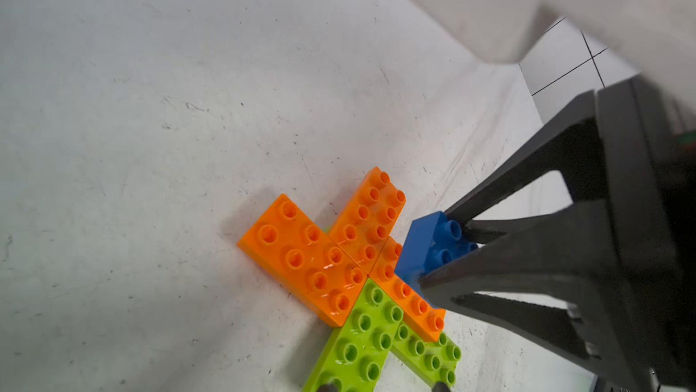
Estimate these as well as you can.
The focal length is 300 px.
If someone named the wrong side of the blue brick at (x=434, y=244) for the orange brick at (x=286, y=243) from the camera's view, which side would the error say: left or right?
right
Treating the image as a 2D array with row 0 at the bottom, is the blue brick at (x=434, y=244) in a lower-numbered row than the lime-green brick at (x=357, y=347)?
no
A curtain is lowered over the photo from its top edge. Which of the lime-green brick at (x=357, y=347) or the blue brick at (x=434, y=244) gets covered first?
the blue brick
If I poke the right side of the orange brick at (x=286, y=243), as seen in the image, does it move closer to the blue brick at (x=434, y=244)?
no
